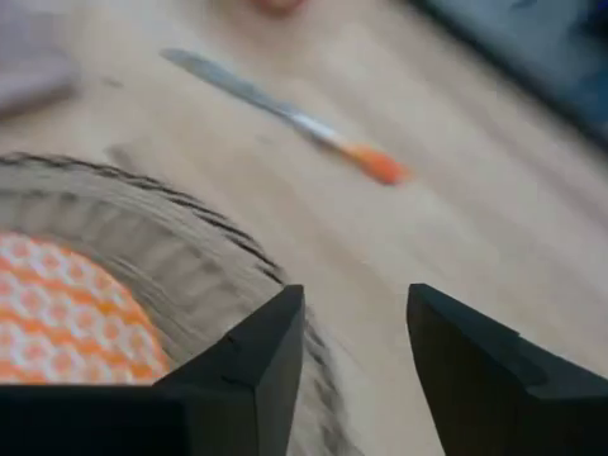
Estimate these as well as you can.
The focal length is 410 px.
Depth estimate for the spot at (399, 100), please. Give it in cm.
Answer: 39.6 cm
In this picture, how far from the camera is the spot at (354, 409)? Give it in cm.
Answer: 24.4 cm
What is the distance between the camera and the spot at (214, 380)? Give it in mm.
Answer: 58 mm
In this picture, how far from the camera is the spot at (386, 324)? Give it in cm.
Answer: 27.6 cm
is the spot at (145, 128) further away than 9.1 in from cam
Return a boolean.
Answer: True
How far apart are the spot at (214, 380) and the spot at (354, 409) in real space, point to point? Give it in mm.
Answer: 211 mm
